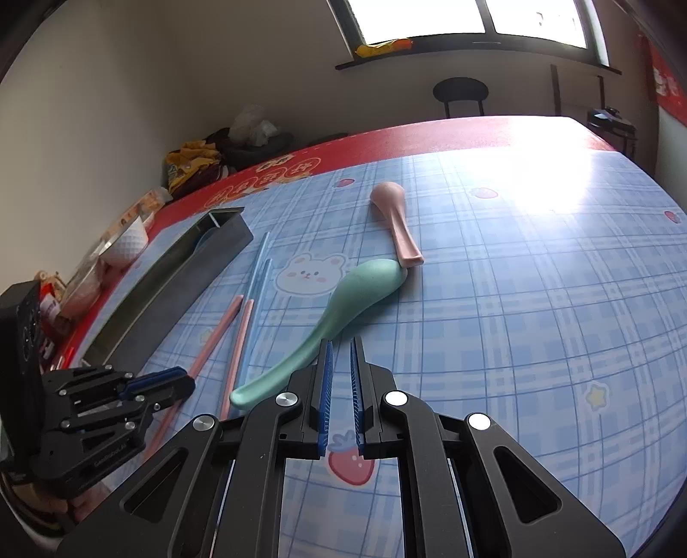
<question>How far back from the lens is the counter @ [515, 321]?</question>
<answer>Roughly 131 millimeters.</answer>
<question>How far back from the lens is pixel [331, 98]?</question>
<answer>Roughly 1022 millimeters.</answer>
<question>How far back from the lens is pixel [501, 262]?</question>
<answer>Roughly 163 millimeters.</answer>
